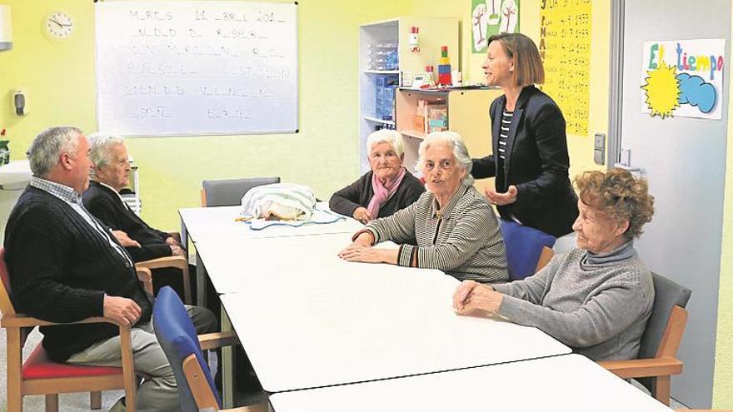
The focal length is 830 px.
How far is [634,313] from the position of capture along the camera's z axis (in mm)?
2242

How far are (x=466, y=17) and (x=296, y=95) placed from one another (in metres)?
1.75

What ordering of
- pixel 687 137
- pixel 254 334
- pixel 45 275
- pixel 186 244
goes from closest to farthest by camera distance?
pixel 254 334
pixel 45 275
pixel 687 137
pixel 186 244

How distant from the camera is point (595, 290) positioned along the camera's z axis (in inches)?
89.5

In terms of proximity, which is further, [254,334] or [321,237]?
[321,237]

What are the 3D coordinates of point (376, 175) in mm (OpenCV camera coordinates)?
(46, -147, 3965)

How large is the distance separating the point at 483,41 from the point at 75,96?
10.1 feet

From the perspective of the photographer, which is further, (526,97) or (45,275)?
(526,97)

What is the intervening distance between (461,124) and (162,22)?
8.95ft

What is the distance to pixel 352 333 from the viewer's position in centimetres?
221

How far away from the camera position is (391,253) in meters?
2.99

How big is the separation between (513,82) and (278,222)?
47.9 inches

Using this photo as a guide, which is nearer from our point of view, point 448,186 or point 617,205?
point 617,205

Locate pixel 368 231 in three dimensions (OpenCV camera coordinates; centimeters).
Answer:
(1, 10, 331)

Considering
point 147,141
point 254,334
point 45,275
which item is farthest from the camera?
point 147,141

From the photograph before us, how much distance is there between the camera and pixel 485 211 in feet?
9.79

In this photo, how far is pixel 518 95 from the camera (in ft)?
11.5

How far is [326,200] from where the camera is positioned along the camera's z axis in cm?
701

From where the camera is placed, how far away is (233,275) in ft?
9.43

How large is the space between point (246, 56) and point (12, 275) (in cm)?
400

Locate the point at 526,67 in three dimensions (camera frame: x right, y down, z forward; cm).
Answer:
(67, -58, 348)

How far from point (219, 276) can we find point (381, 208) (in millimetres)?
1228

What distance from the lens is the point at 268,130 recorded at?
6.73 metres
